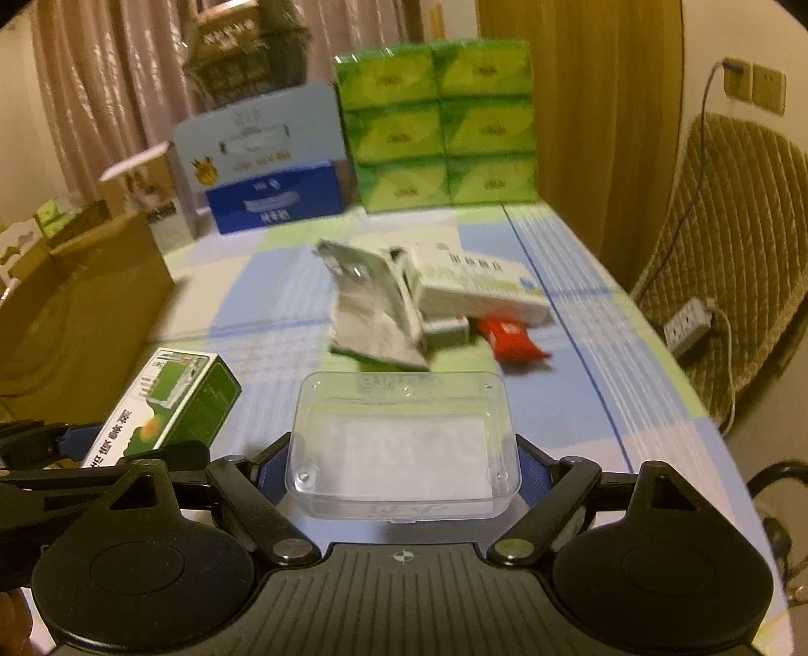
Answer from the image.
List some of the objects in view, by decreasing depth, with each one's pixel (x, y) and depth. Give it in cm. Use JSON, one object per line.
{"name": "white power strip", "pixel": [687, 326], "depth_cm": 58.6}
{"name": "dark blue box", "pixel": [290, 195], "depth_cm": 53.8}
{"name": "green tissue pack", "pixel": [412, 184], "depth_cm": 51.4}
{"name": "green tissue pack", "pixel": [511, 177], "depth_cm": 49.5}
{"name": "brown cardboard box", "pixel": [152, 181], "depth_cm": 48.3}
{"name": "green tissue pack", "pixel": [382, 134], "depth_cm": 46.5}
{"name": "light blue box", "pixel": [293, 127], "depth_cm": 46.4}
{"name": "green tissue pack", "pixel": [487, 125], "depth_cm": 44.6}
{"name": "green tissue pack", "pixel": [405, 73], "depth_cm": 40.4}
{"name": "green tissue pack", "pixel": [499, 67], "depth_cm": 38.7}
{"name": "small white box", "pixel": [440, 282], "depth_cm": 29.5}
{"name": "red packet", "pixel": [510, 341], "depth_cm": 28.4}

